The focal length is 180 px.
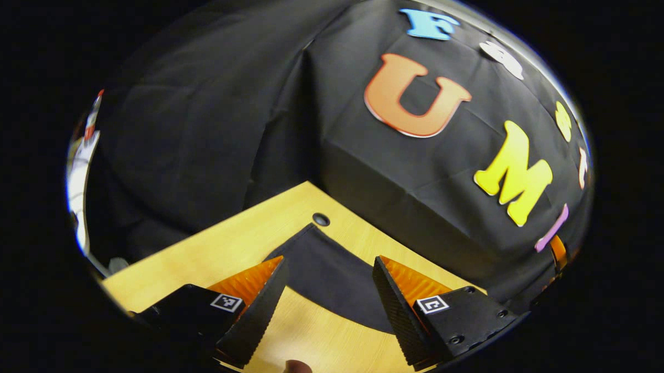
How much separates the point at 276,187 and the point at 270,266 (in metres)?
0.450

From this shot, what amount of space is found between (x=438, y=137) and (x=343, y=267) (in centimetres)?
42.0

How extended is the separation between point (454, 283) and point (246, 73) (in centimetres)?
93.0

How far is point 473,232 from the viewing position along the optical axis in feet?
1.283

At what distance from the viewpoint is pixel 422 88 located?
14.48 inches

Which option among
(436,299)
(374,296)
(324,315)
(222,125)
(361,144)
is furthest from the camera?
(361,144)

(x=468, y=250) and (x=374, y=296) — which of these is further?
(x=468, y=250)

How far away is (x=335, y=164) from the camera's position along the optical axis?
488mm

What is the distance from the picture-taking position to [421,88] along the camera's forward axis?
1.211ft

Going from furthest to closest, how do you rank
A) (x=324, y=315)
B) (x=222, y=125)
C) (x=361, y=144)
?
(x=361, y=144)
(x=222, y=125)
(x=324, y=315)

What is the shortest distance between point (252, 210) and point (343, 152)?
0.939 feet

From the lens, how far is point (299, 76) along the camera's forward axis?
1.374 ft

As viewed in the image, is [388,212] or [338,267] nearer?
[338,267]

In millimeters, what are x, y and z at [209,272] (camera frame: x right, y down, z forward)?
(-178, 137, 178)

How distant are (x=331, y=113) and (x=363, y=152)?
155 millimetres

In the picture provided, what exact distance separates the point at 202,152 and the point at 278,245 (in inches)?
12.38

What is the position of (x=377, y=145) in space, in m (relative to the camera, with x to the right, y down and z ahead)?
(0.118, -0.123, 0.439)

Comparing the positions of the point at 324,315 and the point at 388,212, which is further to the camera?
the point at 388,212

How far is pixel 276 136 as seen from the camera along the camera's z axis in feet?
1.566

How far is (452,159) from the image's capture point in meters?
0.374

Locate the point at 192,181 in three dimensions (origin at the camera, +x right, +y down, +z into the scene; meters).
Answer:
(-0.363, -0.017, 0.351)

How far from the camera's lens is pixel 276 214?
362mm

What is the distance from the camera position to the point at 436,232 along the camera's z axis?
1.427ft
